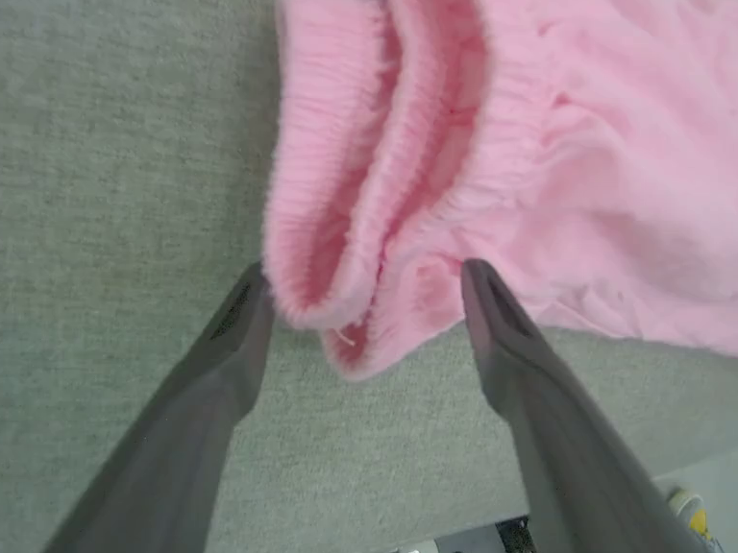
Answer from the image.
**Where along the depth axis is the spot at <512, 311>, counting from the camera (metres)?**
0.093 m.

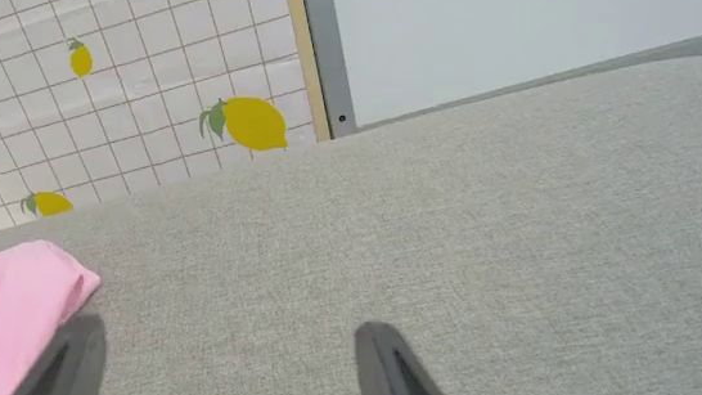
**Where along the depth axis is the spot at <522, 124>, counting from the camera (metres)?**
0.393 m.

